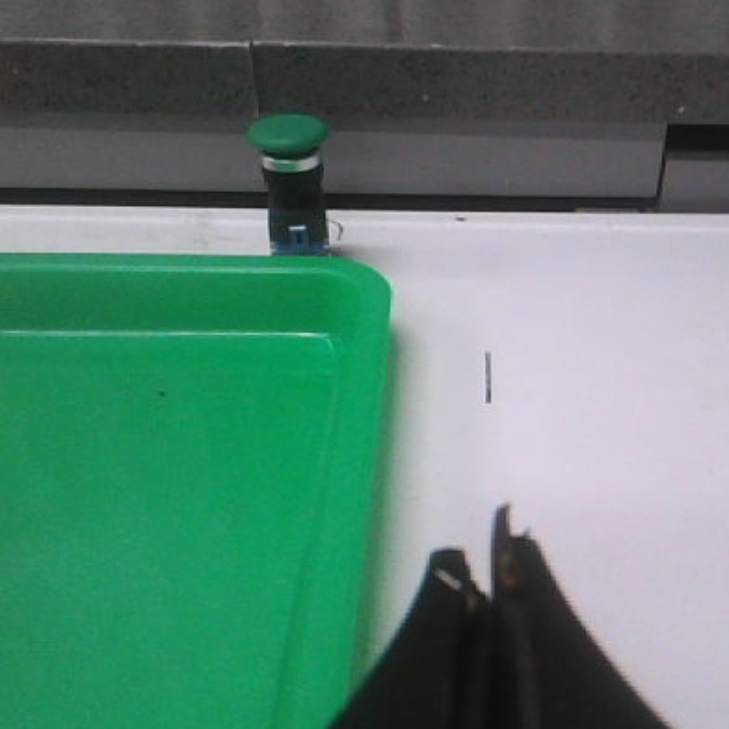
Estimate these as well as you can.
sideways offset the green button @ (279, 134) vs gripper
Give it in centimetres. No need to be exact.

left 10

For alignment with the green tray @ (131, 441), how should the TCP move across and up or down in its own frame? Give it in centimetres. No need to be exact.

left 14 and down 8

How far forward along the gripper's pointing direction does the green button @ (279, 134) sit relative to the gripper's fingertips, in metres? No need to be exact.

0.34

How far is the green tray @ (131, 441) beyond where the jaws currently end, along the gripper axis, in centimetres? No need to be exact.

22

